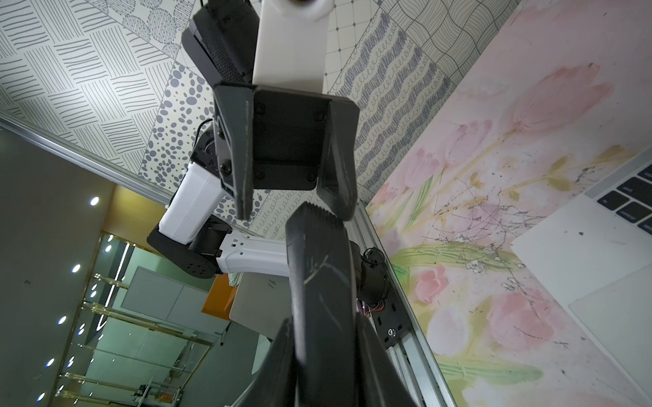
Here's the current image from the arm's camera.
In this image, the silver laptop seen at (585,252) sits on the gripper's right.
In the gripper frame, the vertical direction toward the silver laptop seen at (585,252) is down.
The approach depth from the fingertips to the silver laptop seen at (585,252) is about 13 cm.
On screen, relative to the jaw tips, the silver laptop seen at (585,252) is higher.
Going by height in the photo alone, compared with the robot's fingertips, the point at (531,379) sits lower.
